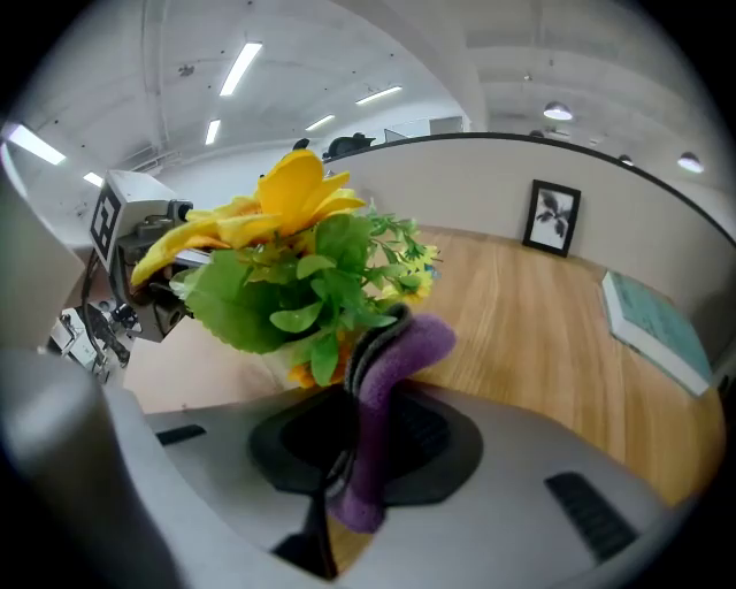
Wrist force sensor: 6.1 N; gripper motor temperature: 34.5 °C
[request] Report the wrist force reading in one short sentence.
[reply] The wrist force sensor reads 6.1 N.
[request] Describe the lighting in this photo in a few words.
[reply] Bright indoor overhead lighting
[request] Tell which is farther away: the soft purple cloth seen at [397, 358] or the point at [381, 130].
[reply] point at [381, 130]
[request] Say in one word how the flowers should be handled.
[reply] Gently
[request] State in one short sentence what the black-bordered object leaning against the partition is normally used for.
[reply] It is a frame used for displaying a picture.
